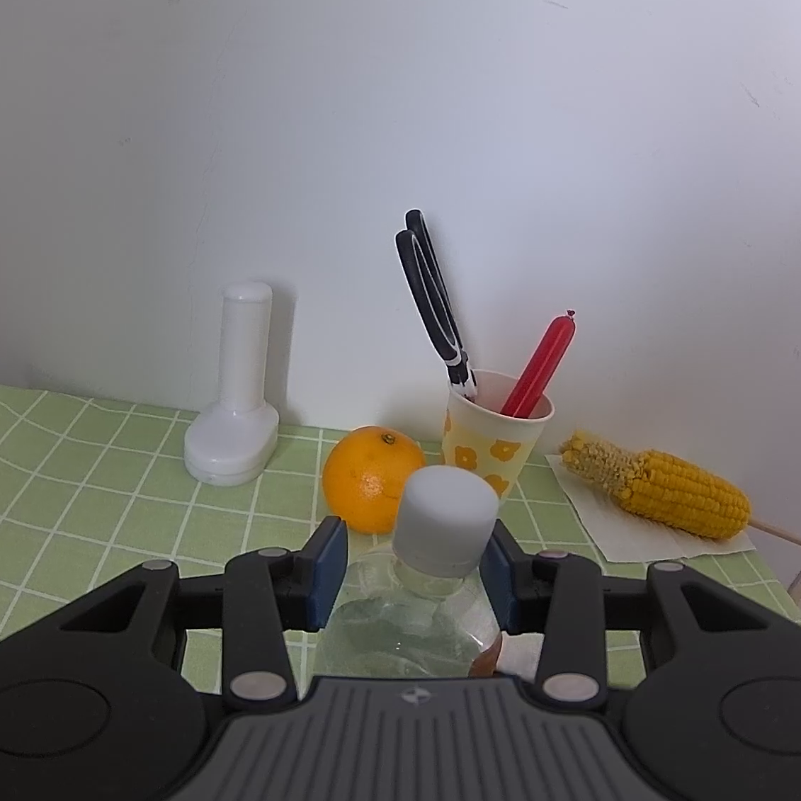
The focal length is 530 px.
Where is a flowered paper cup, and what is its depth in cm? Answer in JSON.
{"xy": [484, 441], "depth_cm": 32.8}
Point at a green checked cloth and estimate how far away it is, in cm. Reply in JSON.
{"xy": [35, 495], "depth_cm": 25.8}
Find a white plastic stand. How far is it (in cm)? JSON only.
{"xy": [228, 444], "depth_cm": 32.1}
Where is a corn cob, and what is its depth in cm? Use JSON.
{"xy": [656, 486], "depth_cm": 35.8}
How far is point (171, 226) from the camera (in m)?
0.340
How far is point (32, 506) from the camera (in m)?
0.249
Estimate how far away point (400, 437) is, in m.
0.306
